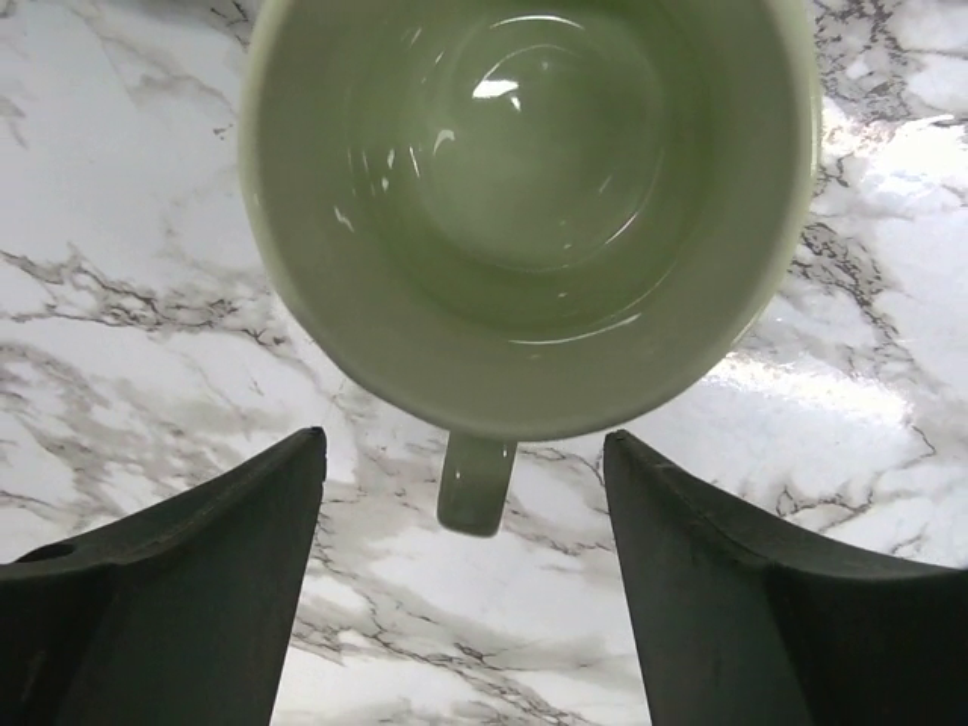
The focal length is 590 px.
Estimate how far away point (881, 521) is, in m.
0.21
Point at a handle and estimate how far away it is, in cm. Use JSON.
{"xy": [478, 465], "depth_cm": 12.3}
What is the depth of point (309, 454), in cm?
13.7
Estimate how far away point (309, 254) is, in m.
0.10
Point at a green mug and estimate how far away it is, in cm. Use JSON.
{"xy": [530, 207], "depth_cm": 17.1}
